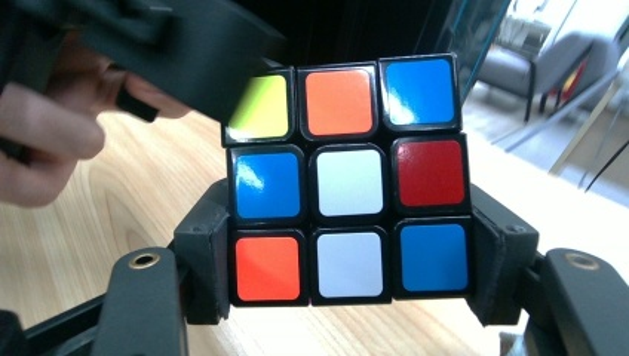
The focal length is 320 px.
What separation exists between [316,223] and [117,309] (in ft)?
0.14

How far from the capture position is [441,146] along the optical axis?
0.08 m

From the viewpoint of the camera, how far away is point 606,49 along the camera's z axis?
2.45m

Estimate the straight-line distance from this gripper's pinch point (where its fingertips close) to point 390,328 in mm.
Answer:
127

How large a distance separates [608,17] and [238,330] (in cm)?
436.5

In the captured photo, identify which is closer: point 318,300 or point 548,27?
point 318,300

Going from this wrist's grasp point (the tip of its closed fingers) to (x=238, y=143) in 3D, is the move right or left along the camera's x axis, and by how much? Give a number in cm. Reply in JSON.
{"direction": "left", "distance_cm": 2.7}

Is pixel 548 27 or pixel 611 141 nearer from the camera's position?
pixel 611 141

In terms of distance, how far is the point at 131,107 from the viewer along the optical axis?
0.16m

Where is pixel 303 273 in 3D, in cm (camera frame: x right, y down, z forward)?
(-0.2, 2.3, 7.8)

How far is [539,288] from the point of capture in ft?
0.21

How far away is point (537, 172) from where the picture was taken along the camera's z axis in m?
0.43

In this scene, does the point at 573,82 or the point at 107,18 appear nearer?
the point at 107,18

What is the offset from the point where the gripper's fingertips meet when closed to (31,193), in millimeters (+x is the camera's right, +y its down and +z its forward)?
(-119, 0, 13)

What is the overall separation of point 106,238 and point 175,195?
6.0cm

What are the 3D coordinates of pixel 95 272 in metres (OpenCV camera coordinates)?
(-0.131, 0.057, 0.192)

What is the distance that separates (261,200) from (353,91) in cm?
3.5

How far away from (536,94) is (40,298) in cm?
330.9

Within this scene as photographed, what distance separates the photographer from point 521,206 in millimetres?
346

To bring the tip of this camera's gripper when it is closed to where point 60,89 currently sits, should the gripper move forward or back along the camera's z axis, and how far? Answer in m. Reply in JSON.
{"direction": "forward", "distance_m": 0.025}

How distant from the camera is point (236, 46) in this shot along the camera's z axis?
66 millimetres

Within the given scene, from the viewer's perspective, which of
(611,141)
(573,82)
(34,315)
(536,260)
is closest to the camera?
(536,260)

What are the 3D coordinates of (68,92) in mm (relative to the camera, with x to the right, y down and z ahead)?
(-106, -37, 139)

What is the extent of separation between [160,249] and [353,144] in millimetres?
49

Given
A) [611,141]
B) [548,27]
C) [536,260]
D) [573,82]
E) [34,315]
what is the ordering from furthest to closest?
[548,27], [573,82], [611,141], [34,315], [536,260]

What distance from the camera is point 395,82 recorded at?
0.08 meters

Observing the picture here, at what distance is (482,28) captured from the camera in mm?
1542
